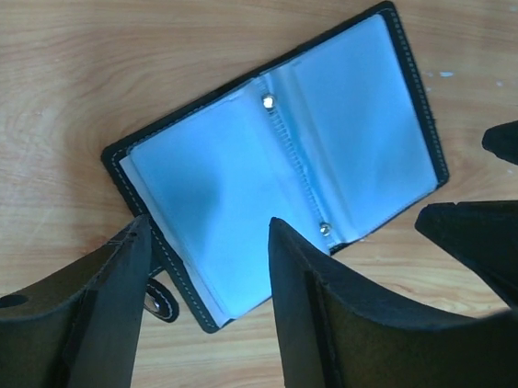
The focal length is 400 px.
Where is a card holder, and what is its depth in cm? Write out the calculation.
Location: (304, 146)
Edges: (244, 75), (337, 249)
Apparent span = √((337 - 244)² + (249 - 75)²) = 197 px
Physical span ≈ 10.0 cm
Distance from the camera = focal length × physical span / apparent span = 400 × 10.0 / 197 = 20.3 cm
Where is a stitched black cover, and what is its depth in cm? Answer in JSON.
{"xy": [168, 259], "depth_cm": 18.0}
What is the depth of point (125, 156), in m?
0.167
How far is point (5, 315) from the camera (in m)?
0.060
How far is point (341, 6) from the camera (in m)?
0.188
